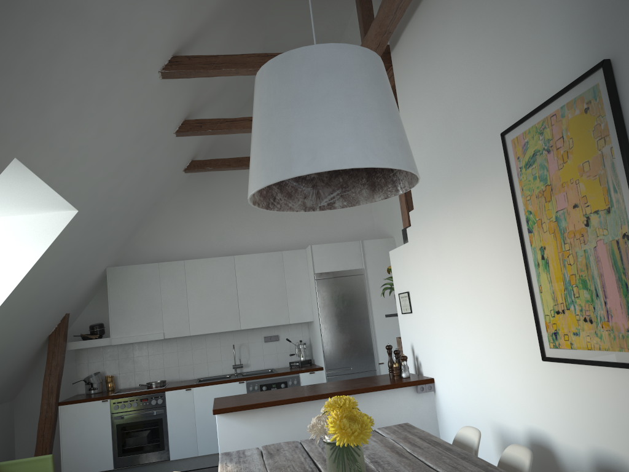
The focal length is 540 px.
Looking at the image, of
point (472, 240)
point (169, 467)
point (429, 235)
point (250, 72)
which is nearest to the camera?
point (472, 240)

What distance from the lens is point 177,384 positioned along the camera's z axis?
250 inches

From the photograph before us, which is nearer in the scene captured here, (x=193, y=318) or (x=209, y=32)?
(x=209, y=32)

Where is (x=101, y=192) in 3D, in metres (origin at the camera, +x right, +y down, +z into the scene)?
(-1.86, -0.38, 4.76)

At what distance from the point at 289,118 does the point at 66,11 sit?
1560 mm

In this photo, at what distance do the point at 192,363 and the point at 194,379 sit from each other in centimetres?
20

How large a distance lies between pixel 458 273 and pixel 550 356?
104 centimetres

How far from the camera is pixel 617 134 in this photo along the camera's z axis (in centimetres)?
206

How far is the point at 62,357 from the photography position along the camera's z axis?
6124mm

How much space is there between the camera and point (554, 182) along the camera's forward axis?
2467mm

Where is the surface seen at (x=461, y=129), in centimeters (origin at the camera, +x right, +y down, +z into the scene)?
(91, -66, 338)

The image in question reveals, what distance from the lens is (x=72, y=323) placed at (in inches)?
262

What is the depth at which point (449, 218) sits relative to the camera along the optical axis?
3.66 m

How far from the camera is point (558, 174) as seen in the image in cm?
244

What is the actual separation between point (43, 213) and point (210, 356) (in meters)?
3.09

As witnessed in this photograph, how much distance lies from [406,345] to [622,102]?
307cm

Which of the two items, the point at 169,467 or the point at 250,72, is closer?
the point at 250,72

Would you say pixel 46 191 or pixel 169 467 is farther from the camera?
pixel 169 467

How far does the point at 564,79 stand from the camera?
2383 mm

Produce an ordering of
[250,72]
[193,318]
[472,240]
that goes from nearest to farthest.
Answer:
1. [472,240]
2. [250,72]
3. [193,318]

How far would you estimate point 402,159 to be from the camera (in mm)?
1988

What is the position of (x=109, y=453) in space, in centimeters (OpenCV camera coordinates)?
(-220, 233, 584)

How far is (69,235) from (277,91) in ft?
11.1
